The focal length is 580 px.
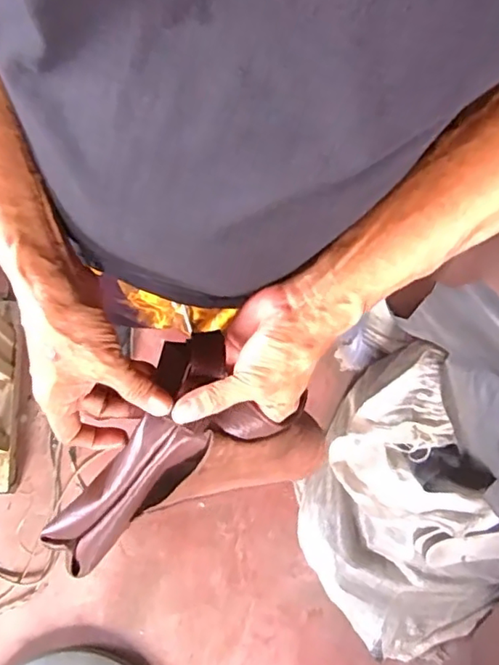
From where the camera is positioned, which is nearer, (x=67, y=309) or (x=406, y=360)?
(x=67, y=309)

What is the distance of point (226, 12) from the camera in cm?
23.3

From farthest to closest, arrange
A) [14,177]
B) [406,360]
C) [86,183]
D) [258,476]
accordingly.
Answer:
[406,360], [258,476], [14,177], [86,183]

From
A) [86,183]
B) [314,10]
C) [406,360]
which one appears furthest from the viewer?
[406,360]

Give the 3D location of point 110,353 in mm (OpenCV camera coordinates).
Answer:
(-92, 14, 374)

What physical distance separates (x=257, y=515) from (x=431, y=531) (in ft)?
1.240

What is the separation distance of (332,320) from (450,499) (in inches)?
30.49

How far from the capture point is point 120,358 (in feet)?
1.244

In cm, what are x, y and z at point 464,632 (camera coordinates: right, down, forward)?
(44.5, 62.3, 119.1)

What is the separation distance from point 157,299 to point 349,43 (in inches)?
13.68

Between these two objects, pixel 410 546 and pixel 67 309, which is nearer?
pixel 67 309

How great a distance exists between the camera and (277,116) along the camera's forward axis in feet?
0.856

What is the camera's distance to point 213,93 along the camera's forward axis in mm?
259

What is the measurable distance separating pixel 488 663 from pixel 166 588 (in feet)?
2.153

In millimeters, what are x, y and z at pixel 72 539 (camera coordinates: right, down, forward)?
(-145, 170, 453)

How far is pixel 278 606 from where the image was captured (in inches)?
48.04

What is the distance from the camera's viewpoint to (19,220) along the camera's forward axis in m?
0.346

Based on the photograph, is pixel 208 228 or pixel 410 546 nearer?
pixel 208 228

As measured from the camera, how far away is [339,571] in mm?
1168

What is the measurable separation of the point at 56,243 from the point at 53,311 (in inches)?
1.82

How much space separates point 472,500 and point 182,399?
31.36 inches

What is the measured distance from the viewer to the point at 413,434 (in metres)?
0.994

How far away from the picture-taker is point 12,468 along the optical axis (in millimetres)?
1210
